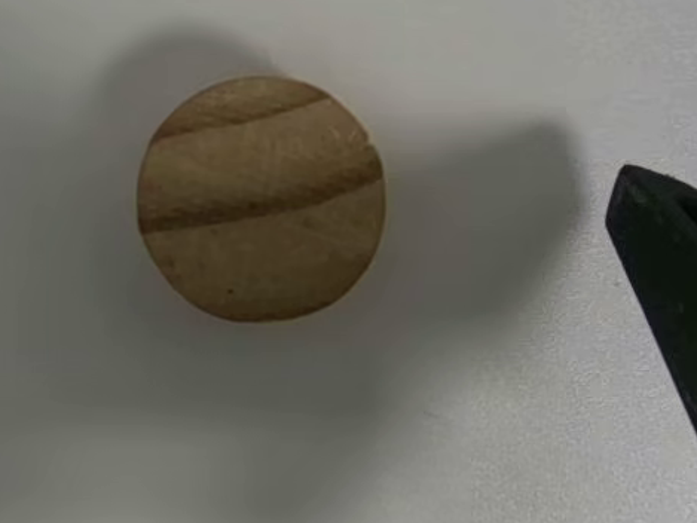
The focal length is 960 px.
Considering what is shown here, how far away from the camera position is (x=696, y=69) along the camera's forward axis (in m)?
0.147

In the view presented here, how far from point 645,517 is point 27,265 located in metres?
0.101

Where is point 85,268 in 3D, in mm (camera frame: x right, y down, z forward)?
(-41, 1, 145)

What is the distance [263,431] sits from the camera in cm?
15.0

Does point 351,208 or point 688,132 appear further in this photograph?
point 688,132

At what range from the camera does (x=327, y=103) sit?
0.123 metres

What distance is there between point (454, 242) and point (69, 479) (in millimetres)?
70

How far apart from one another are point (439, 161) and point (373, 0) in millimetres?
26

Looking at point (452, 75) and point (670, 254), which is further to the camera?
point (452, 75)

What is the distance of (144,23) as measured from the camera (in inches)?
5.54

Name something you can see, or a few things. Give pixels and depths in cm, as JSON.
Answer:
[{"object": "small tan wooden knob", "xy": [262, 198], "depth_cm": 12.4}]

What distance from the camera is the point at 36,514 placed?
14.9cm

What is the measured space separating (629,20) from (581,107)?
1.4 centimetres

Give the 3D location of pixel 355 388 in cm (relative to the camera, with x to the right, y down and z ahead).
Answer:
(0.0, 1.9, 15.0)

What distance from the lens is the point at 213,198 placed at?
0.405 ft

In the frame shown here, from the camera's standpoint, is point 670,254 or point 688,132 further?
point 688,132

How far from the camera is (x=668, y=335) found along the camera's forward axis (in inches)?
4.62

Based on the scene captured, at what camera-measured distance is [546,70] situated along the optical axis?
145mm
